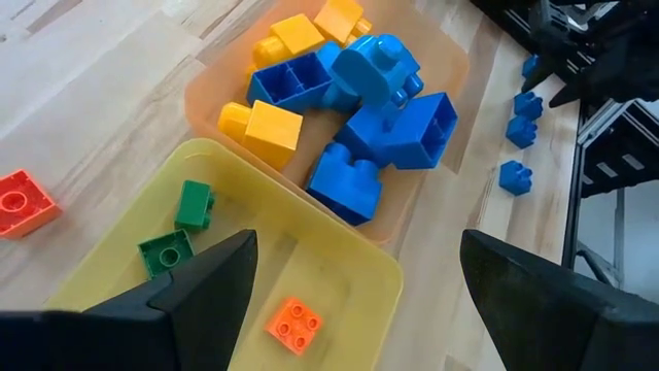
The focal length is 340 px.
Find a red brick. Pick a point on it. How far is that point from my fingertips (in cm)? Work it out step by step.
Where the fingertips would meet: at (362, 247), depth ≈ 11.0 cm
Red brick: at (22, 201), depth ≈ 21.1 cm
Forward = object depth − fingertip depth = 21.1 − 11.0 = 10.1 cm
Right of the fingertips ≈ -20.7 cm
Down from the fingertips ≈ -1.1 cm
Distance = √(forward² + right² + down²) = √(10.1² + (-20.7)² + (-1.1)²) = 23.1 cm
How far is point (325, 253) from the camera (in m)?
0.292
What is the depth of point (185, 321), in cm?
6.4
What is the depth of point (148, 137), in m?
0.273
